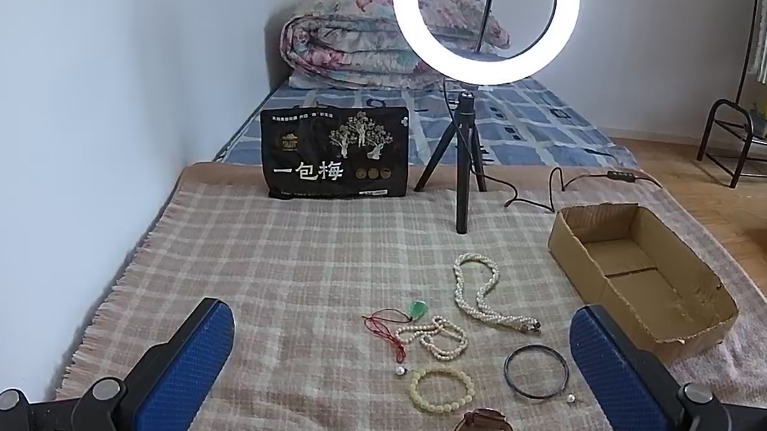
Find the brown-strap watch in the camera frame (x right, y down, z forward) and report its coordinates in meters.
(0.077, 0.199, 0.306)
